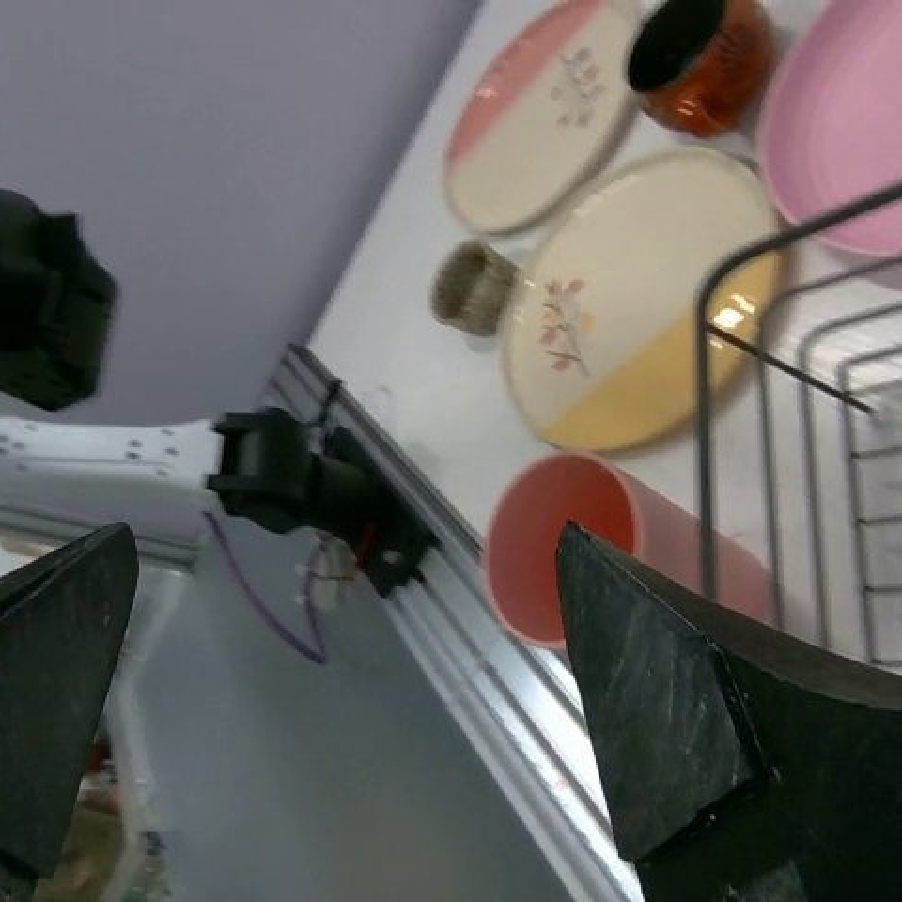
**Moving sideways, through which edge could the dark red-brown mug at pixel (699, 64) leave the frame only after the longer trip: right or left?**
Left.

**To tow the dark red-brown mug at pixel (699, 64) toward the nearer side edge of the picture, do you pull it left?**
No.

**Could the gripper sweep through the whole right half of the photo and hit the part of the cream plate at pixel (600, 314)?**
Yes.

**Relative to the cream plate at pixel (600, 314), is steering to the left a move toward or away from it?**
Away from.

